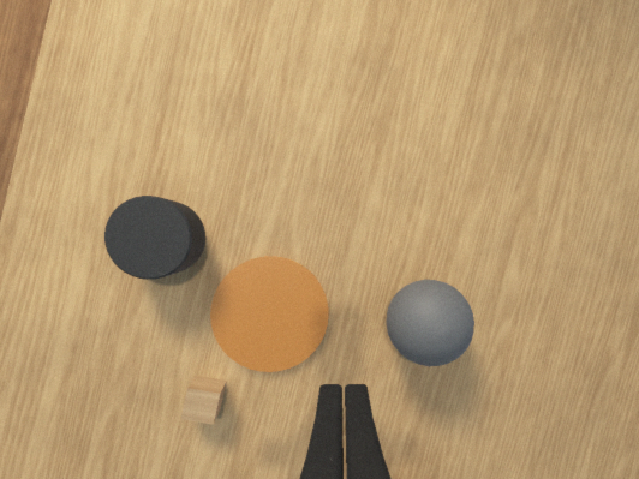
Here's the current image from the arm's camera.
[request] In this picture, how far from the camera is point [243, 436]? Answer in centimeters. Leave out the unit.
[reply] 28.9
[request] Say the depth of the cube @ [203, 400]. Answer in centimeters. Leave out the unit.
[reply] 26.3
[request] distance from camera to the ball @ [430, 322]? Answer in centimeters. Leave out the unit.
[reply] 23.3
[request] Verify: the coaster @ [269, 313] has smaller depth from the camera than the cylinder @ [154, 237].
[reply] No
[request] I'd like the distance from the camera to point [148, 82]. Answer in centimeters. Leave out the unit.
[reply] 28.1
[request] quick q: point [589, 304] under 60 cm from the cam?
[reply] Yes
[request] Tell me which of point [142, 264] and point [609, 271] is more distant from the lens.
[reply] point [609, 271]
